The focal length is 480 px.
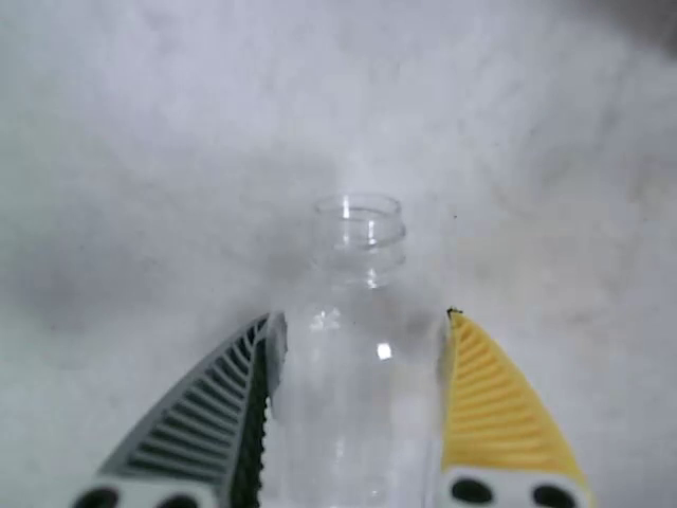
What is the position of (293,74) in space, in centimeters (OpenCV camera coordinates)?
(-1.1, -4.1, 10.9)

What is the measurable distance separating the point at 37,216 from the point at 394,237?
89 millimetres

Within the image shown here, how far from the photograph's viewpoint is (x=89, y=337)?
13.0 centimetres

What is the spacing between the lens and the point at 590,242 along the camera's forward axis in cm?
12.4

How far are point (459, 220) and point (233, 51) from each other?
0.067 metres

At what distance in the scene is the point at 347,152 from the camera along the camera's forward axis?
11.5 centimetres

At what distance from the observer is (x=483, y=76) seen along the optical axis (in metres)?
0.109

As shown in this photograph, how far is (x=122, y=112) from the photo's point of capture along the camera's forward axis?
11.1cm

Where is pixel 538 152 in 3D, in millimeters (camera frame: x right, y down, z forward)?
(48, -25, 116)

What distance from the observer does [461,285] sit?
5.00 inches

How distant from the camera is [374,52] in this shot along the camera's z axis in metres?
0.107

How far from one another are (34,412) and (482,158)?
0.142 m

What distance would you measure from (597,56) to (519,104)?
19 mm

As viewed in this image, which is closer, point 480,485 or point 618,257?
point 480,485

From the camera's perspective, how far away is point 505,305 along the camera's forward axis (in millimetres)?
129

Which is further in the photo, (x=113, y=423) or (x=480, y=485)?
(x=113, y=423)

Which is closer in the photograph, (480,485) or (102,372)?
(480,485)
